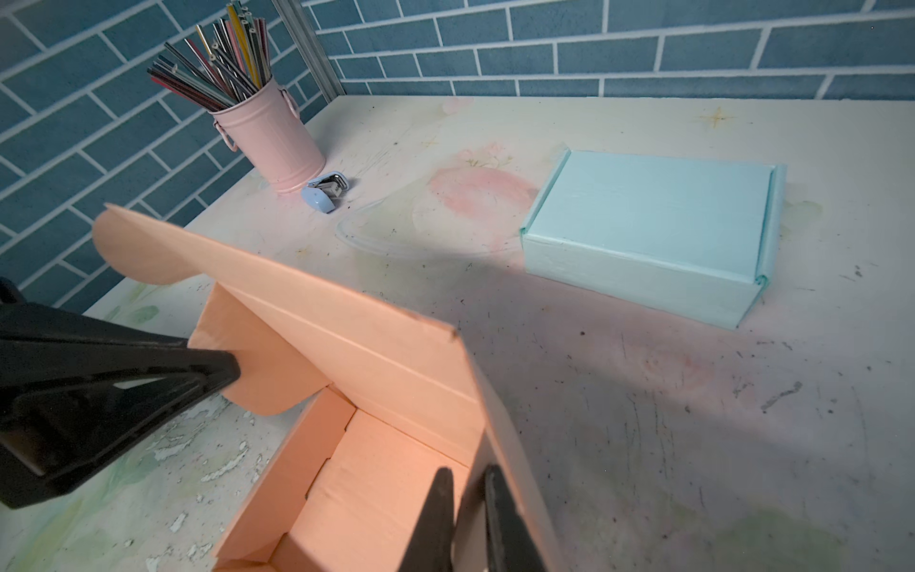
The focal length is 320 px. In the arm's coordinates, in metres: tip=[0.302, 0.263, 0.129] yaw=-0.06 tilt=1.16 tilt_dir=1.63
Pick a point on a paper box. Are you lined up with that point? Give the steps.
Paper box: at (363, 454)
Spot straight below the gripper: (521, 528)
Gap right in the picture ≈ -0.104 m
Gap up in the picture ≈ 0.045 m
Picture right, in the arm's axes = (cos(yaw), sin(yaw)) = (cos(-0.06), sin(-0.06)) = (0.998, -0.060)
Picture up, in the arm's axes = (-sin(yaw), cos(yaw)) = (0.060, 0.998)
Move = gap right × picture right + gap up × picture up = -0.104 × (0.998, -0.060) + 0.045 × (0.060, 0.998) = (-0.101, 0.051) m
New position = tip + move = (0.302, 0.263) + (-0.101, 0.051) = (0.201, 0.314) m
Distance to move = √((-0.101)² + 0.051²) = 0.113 m
Lined up (within 0.02 m)? 0.113 ≥ 0.02, so no
